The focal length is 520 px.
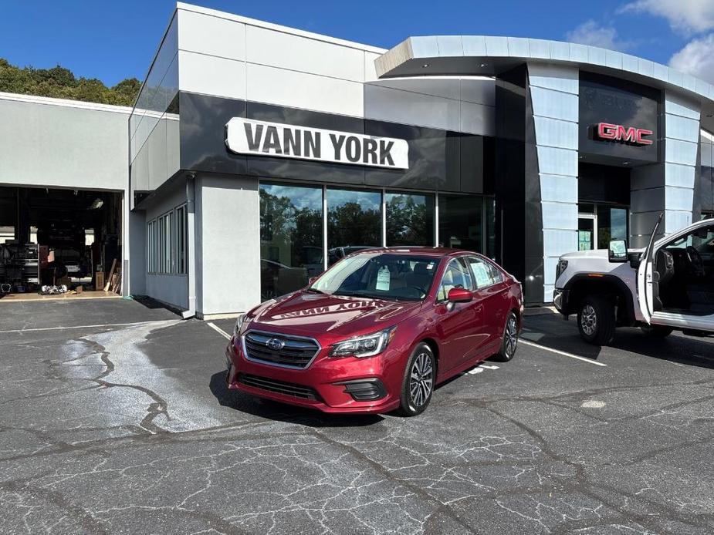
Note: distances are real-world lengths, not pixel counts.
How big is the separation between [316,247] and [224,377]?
6.42 meters

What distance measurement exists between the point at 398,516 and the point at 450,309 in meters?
2.65

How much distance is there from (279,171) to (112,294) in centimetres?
1111

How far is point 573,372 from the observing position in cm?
668

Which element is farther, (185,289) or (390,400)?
(185,289)

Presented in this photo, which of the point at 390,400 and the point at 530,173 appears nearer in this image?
the point at 390,400

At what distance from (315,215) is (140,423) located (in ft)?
27.1

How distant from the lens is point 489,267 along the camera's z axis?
277 inches

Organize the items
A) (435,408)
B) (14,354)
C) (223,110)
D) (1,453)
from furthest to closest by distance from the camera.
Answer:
(223,110) > (14,354) > (435,408) > (1,453)

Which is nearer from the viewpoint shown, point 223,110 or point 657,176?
point 223,110

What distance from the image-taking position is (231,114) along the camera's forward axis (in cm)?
1082

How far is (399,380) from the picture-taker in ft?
14.5

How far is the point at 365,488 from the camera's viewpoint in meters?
3.30

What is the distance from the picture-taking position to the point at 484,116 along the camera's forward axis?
46.2 ft

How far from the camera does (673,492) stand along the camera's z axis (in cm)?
335

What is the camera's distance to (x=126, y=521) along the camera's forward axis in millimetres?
2873

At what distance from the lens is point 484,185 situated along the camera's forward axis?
46.7 feet

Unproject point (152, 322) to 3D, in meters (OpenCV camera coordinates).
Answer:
(-4.38, 1.18, 11.05)

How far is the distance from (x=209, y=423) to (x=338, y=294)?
185cm

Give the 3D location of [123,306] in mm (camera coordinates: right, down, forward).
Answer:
(-6475, 1083, 14336)

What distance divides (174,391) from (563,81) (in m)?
12.3

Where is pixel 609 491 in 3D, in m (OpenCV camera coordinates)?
(1.63, 1.45, 3.33)

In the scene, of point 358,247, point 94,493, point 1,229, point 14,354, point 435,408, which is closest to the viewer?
point 94,493
